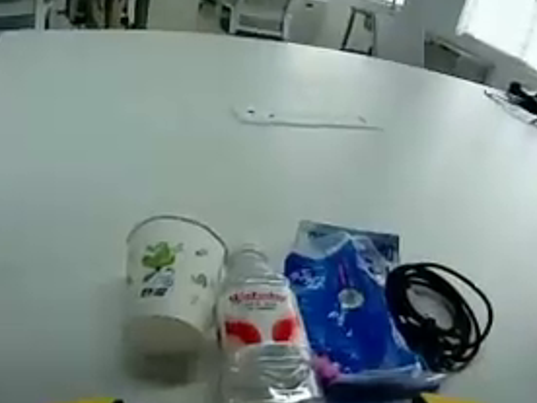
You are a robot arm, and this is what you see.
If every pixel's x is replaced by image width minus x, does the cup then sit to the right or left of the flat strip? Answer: right
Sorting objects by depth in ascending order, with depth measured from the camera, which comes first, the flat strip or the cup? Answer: the cup
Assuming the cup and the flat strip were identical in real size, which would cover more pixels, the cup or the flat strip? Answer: the cup
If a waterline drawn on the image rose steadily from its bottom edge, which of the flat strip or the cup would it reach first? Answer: the cup
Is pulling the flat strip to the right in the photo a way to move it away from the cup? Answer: yes
